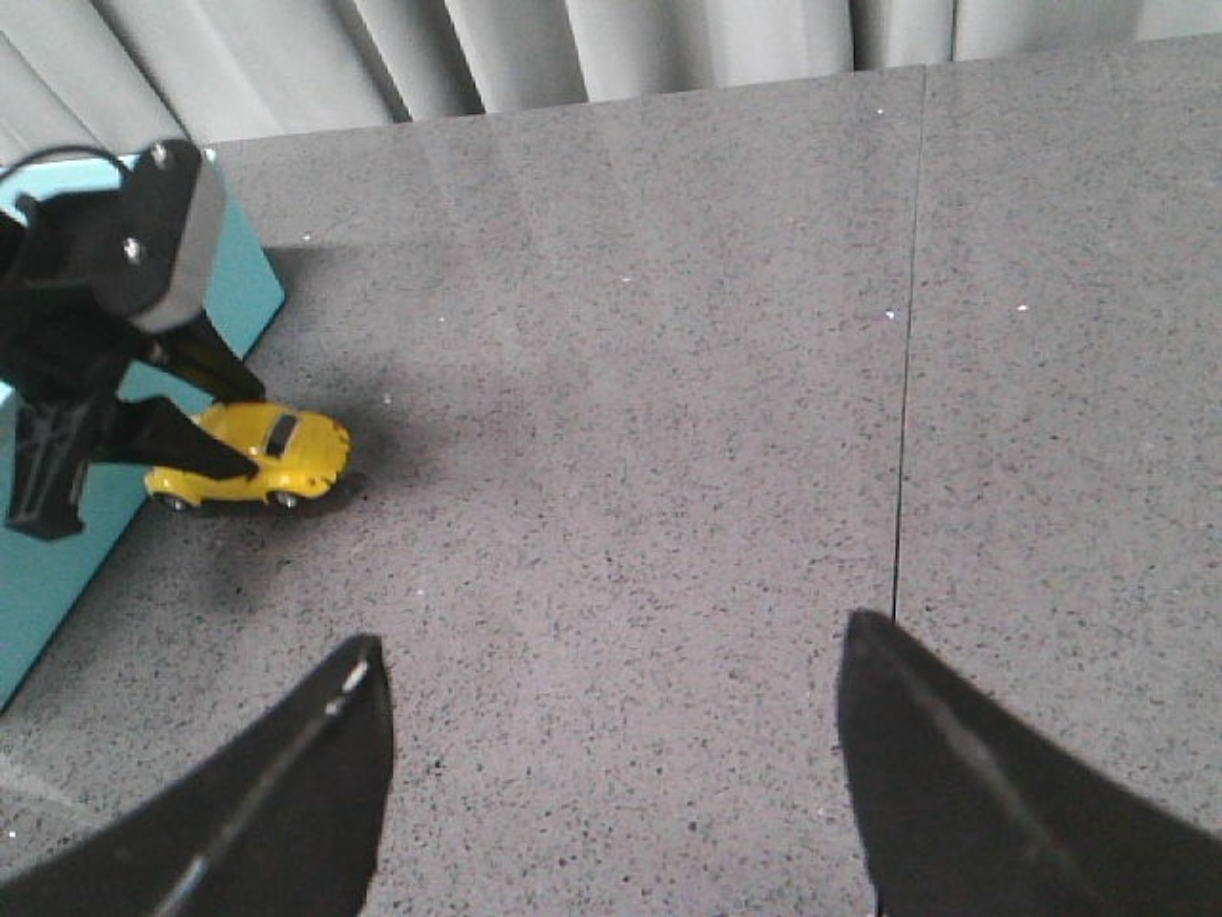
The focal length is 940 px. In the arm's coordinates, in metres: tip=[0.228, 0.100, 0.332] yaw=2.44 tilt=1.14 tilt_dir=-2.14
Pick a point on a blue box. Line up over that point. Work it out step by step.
Blue box: at (44, 574)
Where the gripper would land: below the picture
Offset right in the picture ≈ -0.332 m
Offset up in the picture ≈ 0.207 m
Picture right, in the arm's axes = (cos(yaw), sin(yaw)) = (cos(2.44), sin(2.44)) = (-0.764, 0.645)
Picture up, in the arm's axes = (-sin(yaw), cos(yaw)) = (-0.645, -0.764)
Move = offset right × picture right + offset up × picture up = -0.332 × (-0.764, 0.645) + 0.207 × (-0.645, -0.764) = (0.120, -0.372) m
Goal = tip + move = (0.228, 0.100) + (0.120, -0.372) = (0.348, -0.272) m
Length of the move = √(0.120² + (-0.372)²) = 0.391 m
Already lined up (within 0.02 m)? 0.391 ≥ 0.02, so no
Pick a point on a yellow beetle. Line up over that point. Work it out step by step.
Yellow beetle: at (298, 449)
Where the gripper would land: below the picture
Offset right in the picture ≈ -0.205 m
Offset up in the picture ≈ 0.246 m
Picture right, in the arm's axes = (cos(yaw), sin(yaw)) = (cos(2.44), sin(2.44)) = (-0.764, 0.645)
Picture up, in the arm's axes = (-sin(yaw), cos(yaw)) = (-0.645, -0.764)
Move = offset right × picture right + offset up × picture up = -0.205 × (-0.764, 0.645) + 0.246 × (-0.645, -0.764) = (-0.002, -0.320) m
Goal = tip + move = (0.228, 0.100) + (-0.002, -0.320) = (0.226, -0.220) m
Length of the move = √((-0.002)² + (-0.320)²) = 0.320 m
Already lined up (within 0.02 m)? 0.320 ≥ 0.02, so no
